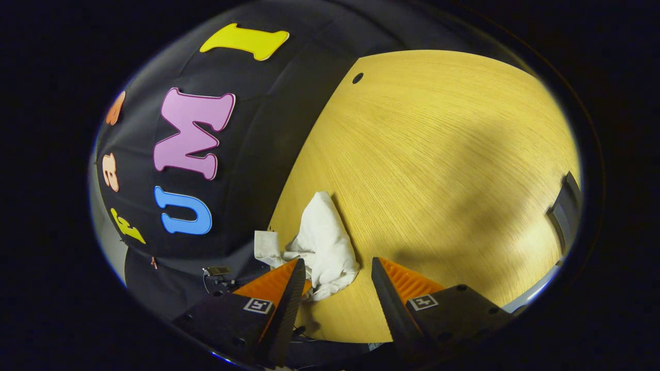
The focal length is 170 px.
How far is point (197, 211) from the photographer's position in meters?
0.571

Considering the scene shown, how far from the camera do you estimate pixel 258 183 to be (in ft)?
2.158

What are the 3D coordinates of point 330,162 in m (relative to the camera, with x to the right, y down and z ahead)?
(0.000, -0.077, 0.398)

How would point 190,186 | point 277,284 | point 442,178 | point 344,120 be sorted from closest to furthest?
point 277,284, point 442,178, point 344,120, point 190,186

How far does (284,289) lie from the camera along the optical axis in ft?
0.283

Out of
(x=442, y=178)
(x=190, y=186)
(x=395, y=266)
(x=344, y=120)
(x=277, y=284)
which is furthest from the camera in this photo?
(x=190, y=186)

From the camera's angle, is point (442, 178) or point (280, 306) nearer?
point (280, 306)

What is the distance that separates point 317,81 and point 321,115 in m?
0.152

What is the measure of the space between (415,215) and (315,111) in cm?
54.7

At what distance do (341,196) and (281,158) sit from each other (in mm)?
410

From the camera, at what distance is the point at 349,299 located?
8.58 inches

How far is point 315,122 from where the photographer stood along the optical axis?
1.932ft

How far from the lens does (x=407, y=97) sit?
0.721 ft

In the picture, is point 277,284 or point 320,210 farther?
point 320,210

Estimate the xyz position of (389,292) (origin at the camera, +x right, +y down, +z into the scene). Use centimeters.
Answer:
(3.6, 7.3, 8.0)

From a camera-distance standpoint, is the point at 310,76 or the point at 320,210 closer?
the point at 320,210

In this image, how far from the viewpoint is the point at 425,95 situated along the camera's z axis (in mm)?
188

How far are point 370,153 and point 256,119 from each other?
16.39 inches

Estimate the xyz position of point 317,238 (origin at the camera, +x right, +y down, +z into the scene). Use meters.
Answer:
(-0.021, 0.091, 0.262)

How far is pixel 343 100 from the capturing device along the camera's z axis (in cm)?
42.9

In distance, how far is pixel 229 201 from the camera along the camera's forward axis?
0.636m

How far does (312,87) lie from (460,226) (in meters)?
0.597

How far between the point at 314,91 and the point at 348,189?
1.448ft
